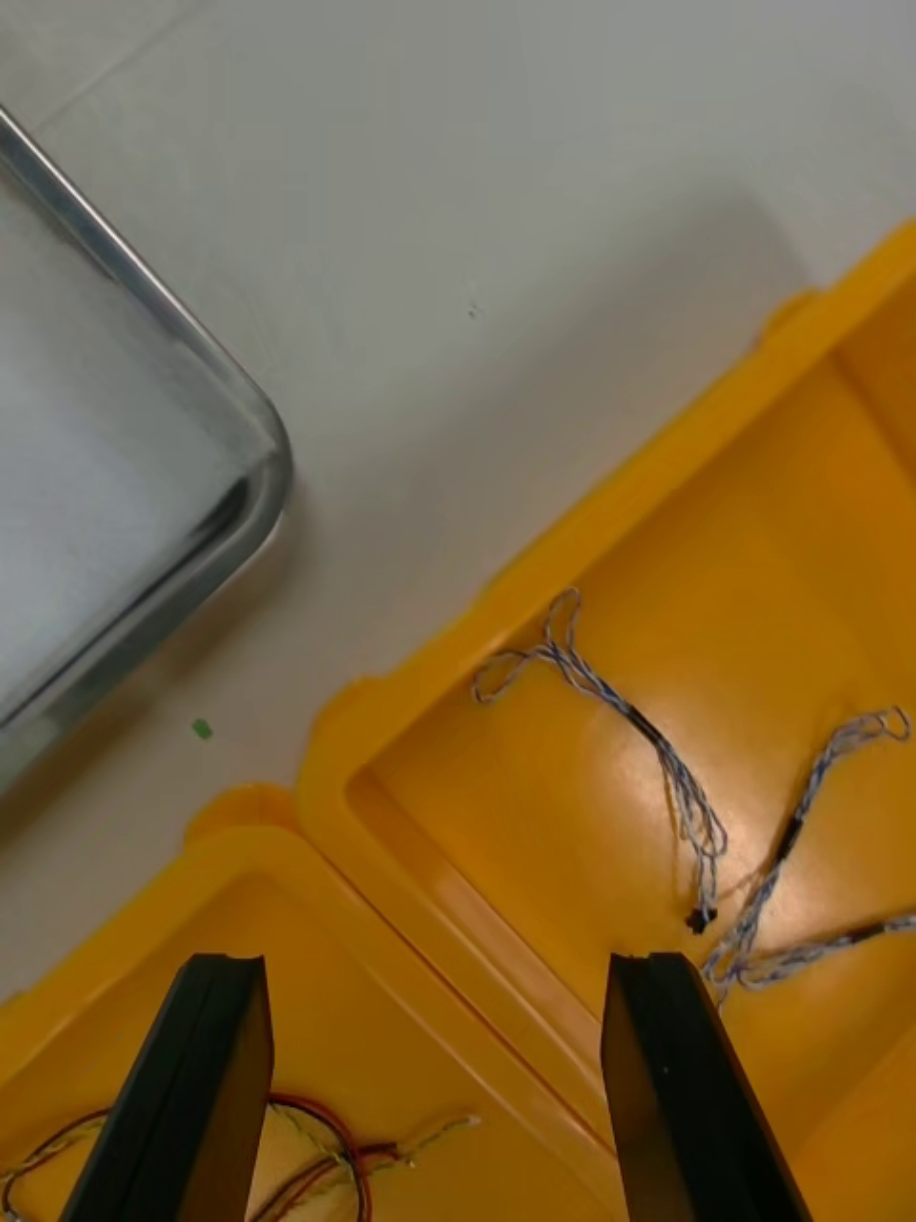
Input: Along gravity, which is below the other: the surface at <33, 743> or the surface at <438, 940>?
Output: surface at <33, 743>
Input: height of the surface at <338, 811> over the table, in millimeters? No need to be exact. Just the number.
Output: 67
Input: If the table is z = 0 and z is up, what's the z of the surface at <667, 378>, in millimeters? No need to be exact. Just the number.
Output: 0
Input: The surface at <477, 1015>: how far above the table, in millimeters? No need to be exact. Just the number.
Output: 66
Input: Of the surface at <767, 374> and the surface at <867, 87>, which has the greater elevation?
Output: surface at <767, 374>
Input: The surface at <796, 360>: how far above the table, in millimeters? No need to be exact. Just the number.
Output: 66
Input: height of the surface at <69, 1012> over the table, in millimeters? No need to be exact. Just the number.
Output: 67
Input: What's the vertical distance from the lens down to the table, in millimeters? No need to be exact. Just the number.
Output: 292
